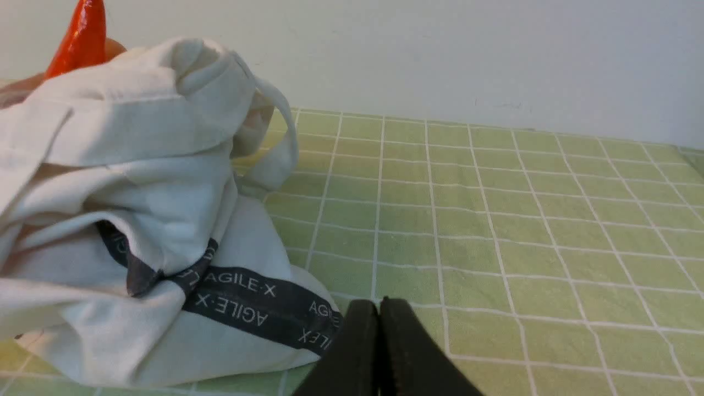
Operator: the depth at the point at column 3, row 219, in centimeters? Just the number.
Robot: 19.8
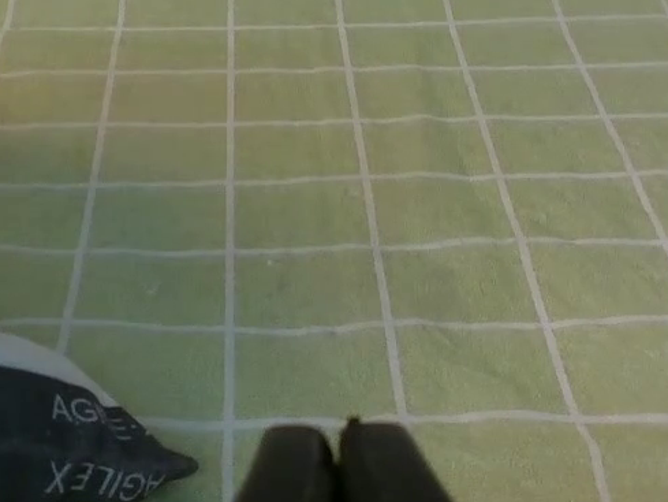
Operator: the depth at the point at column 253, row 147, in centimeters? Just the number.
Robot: 43.6
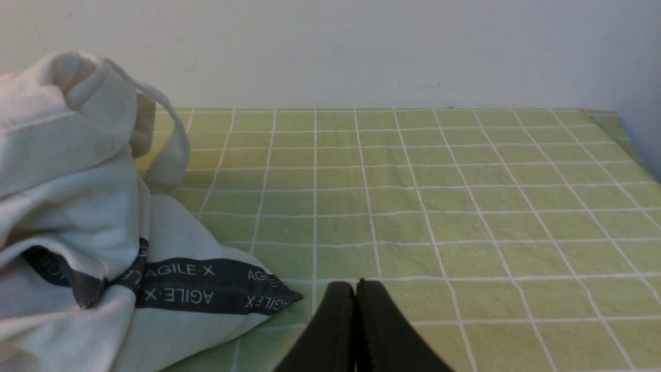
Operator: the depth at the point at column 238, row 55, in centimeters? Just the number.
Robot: 51.6
